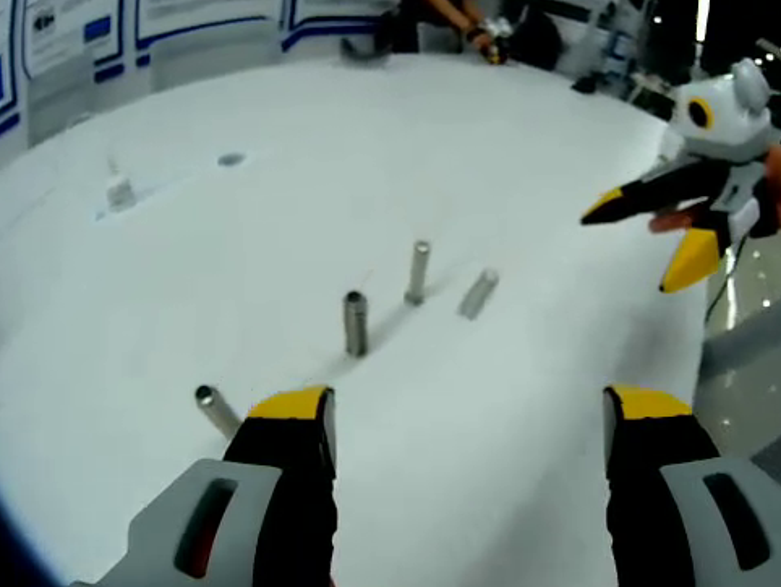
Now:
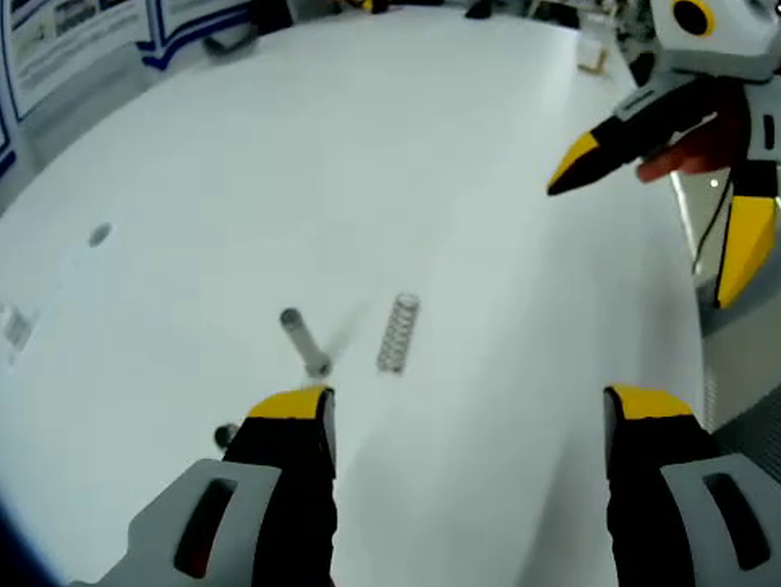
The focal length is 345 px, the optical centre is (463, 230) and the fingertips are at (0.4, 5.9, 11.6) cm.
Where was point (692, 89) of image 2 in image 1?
[697, 168]
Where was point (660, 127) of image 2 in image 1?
[669, 192]
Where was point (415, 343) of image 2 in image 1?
[487, 308]
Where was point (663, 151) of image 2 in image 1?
[670, 212]
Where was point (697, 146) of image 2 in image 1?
[694, 211]
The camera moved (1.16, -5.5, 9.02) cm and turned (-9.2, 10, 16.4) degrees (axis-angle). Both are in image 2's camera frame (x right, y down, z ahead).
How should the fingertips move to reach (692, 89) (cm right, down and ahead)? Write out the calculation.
In image 1: (697, 168)
Lens distortion: too large to triangulate
Depth by eye ≈ 16.5 cm
Right of the camera ≈ 14.1 cm
Down from the camera ≈ -8.6 cm
Offset = (right, down, depth) − fingertips = (14.1, -8.6, 16.5) − (0.4, 5.9, 11.6) = (13.7, -14.5, 4.9) cm
If I closed now, would that point be between the fingertips? no
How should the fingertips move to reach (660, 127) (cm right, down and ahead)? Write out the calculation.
In image 1: (669, 192)
Lens distortion: too large to triangulate
Depth by eye ≈ 18.8 cm
Right of the camera ≈ 12.6 cm
Down from the camera ≈ -6.6 cm
Offset = (right, down, depth) − fingertips = (12.6, -6.6, 18.8) − (0.4, 5.9, 11.6) = (12.2, -12.5, 7.2) cm
If I closed now, would that point be between the fingertips? no
